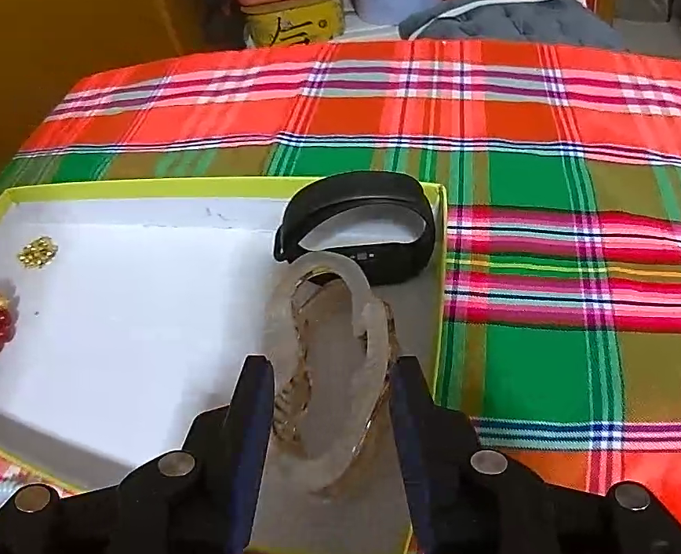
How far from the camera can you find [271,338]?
16.8cm

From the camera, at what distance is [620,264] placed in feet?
0.652

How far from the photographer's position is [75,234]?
266mm

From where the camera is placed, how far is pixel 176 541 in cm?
6.6

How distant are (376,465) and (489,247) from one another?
0.112 m

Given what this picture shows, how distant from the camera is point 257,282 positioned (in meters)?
0.224

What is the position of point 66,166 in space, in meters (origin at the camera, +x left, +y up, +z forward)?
(0.209, 0.082, 0.319)

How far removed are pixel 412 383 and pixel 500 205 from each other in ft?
0.489

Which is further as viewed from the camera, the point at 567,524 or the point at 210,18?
the point at 210,18

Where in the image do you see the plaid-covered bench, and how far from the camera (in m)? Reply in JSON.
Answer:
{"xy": [606, 226], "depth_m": 0.210}

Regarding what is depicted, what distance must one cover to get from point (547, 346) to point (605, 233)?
0.070 metres

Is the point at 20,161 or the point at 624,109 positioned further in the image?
the point at 20,161

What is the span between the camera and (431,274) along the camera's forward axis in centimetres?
20.8

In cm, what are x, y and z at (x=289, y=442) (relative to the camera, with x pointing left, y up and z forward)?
(1.8, -6.0, 16.7)

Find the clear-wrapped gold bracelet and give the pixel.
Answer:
[332, 352]

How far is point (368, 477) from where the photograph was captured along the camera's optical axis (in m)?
0.164

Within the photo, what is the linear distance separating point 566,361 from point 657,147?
15.9 centimetres

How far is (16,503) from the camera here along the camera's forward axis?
63 mm
